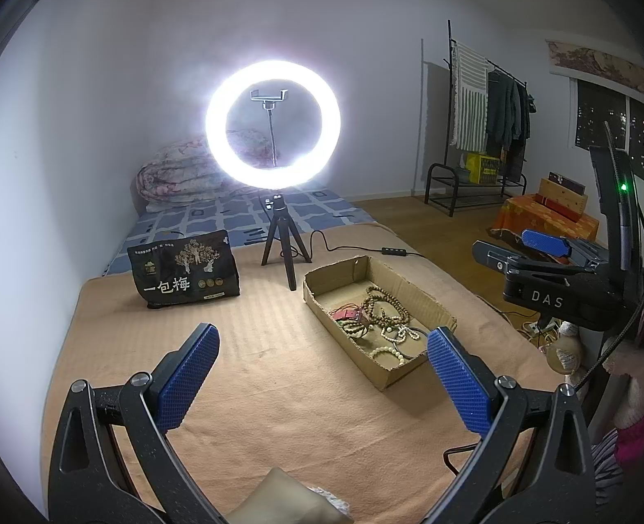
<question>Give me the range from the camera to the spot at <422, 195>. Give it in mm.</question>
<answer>2218</answer>
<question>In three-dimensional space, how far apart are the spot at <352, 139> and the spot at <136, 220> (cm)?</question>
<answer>156.7</answer>
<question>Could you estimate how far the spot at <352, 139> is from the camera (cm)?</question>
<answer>175.8</answer>
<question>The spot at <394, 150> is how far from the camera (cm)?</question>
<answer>193.1</answer>
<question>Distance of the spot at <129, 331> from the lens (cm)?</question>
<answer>39.8</answer>
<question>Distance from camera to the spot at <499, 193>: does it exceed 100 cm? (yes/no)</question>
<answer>Yes.</answer>
